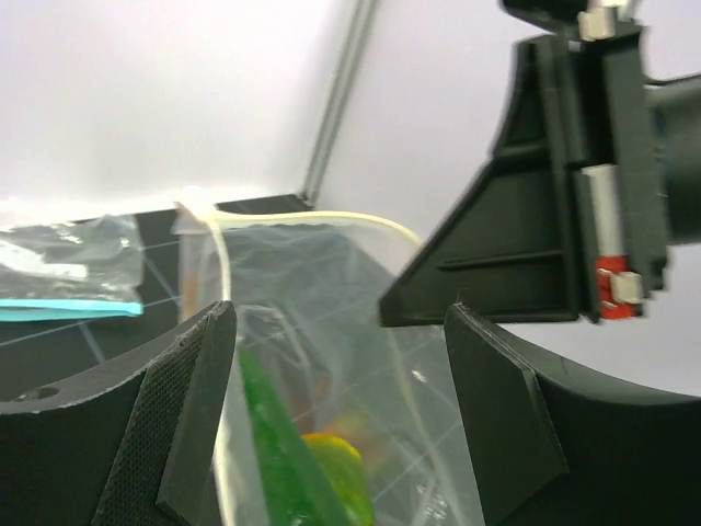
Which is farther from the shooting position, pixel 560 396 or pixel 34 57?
pixel 34 57

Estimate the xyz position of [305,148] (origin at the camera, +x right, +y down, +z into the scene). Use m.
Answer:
(-0.091, -0.227, 0.838)

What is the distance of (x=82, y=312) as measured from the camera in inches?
17.53

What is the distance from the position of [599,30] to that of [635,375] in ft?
1.89

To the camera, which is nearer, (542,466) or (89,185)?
(542,466)

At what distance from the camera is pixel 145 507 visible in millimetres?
82

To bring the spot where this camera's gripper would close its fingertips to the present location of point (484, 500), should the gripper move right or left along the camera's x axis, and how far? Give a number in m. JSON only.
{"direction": "right", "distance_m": 0.039}

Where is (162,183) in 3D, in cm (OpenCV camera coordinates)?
(-29.6, -12.8, 67.1)

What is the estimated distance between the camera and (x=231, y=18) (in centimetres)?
59.5

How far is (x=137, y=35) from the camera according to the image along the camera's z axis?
1.732ft

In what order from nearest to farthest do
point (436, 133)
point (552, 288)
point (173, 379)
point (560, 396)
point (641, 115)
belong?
point (560, 396)
point (173, 379)
point (641, 115)
point (552, 288)
point (436, 133)

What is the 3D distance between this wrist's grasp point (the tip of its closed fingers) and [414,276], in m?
0.04

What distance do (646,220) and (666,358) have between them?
1.757 feet

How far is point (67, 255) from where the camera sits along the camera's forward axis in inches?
19.94

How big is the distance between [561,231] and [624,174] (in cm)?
2.6

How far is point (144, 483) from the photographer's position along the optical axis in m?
0.08

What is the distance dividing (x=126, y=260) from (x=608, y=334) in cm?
63.3

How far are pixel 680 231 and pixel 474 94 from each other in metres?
0.56

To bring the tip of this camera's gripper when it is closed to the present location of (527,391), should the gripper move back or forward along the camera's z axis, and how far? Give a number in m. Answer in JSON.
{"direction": "back", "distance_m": 0.064}

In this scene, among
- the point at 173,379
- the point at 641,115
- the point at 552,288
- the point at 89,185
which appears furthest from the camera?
the point at 89,185

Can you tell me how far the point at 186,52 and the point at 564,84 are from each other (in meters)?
0.58

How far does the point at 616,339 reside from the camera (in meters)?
0.57

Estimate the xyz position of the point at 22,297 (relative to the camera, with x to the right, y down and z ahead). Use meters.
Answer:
(-0.334, 0.033, 0.431)

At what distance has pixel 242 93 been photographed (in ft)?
2.22

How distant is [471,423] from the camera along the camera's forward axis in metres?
0.12

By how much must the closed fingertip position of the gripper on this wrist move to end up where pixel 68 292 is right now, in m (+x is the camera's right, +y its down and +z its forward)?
(-0.299, 0.010, 0.305)

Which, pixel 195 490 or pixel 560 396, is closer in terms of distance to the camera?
pixel 560 396
